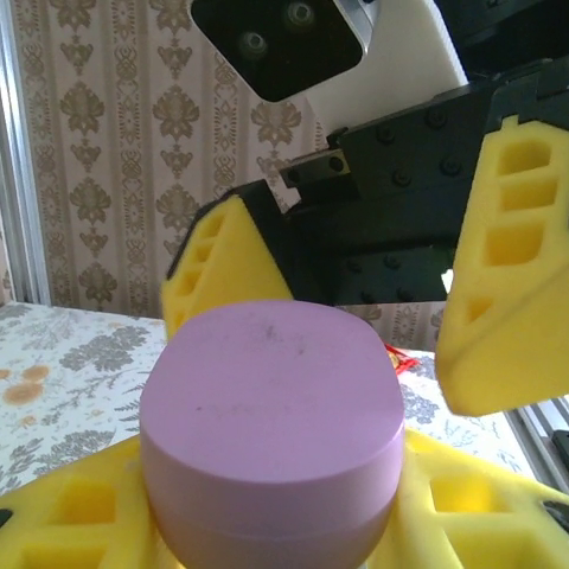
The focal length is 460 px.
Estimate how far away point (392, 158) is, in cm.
14.5
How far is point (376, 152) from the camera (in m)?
0.15
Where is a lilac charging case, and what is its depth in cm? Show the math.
Position in the image: (272, 403)
Edges: (140, 435), (402, 435)
Span in the image = 402 − 140 = 262 px
Real span ≈ 3.4 cm
Distance from the camera = focal length × real span ÷ span in the image = 460 × 3.4 ÷ 262 = 6.0 cm
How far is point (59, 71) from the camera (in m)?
0.65
